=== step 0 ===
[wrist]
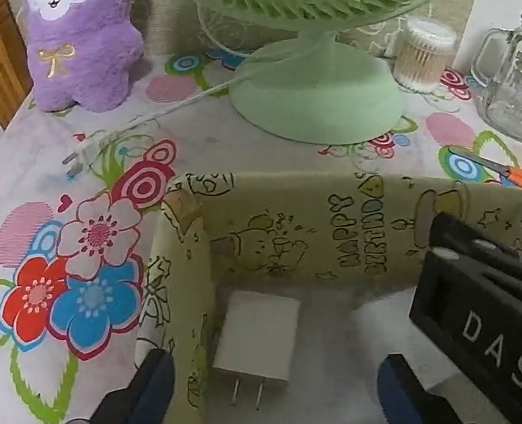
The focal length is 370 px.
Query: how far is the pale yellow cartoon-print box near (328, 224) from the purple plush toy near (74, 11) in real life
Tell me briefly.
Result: roughly 30.3 centimeters
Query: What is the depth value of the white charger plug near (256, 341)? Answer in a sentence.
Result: That's 18.1 centimeters.
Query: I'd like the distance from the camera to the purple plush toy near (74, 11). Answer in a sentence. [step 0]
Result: It's 27.8 centimeters away.
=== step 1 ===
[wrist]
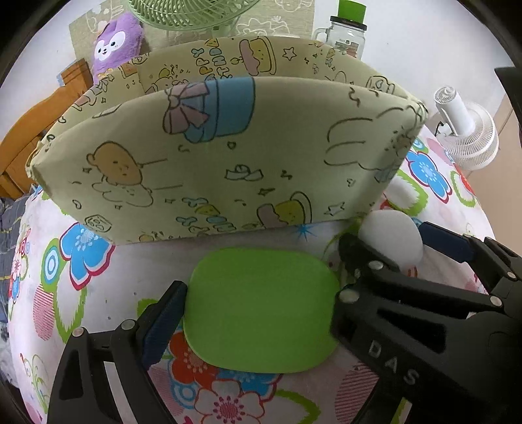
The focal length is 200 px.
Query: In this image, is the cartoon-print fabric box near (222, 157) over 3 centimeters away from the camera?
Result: yes
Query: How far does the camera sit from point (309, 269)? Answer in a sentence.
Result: That's 11.3 centimeters.
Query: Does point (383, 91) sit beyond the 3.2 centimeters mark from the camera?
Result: yes
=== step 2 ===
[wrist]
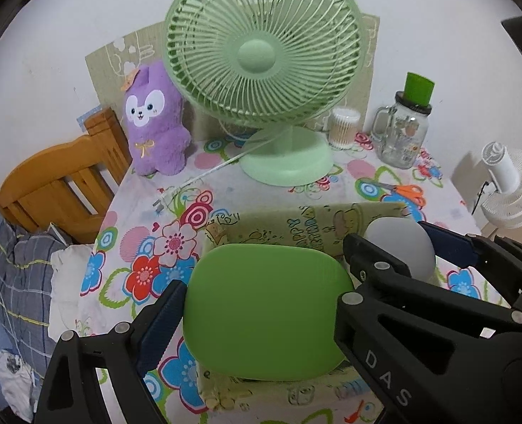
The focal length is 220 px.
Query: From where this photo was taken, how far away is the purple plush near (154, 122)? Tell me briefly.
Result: Depth: 32.5 centimeters.
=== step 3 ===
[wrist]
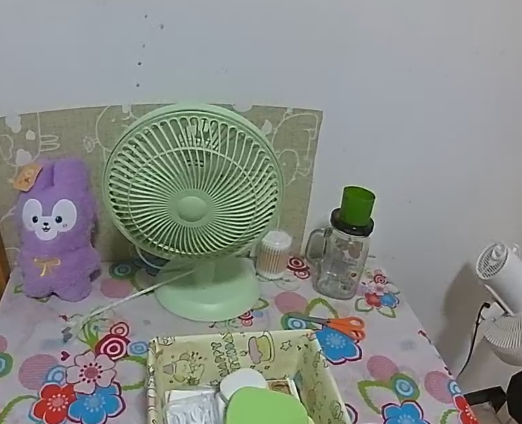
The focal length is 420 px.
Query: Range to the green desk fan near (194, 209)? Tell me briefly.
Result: 47.3 centimeters.
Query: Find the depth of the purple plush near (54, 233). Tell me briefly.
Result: Roughly 57.1 centimeters.
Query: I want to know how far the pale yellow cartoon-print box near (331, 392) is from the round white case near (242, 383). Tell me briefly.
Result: About 10.6 centimeters, straight-line.
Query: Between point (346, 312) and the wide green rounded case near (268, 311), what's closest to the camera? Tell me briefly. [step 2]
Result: Going with point (346, 312).
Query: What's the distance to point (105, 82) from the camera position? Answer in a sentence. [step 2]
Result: It's about 32.0 centimeters away.
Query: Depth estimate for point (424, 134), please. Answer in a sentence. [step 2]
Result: It's about 29.7 centimeters away.
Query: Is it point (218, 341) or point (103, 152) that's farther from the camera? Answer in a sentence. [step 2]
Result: That's point (103, 152).
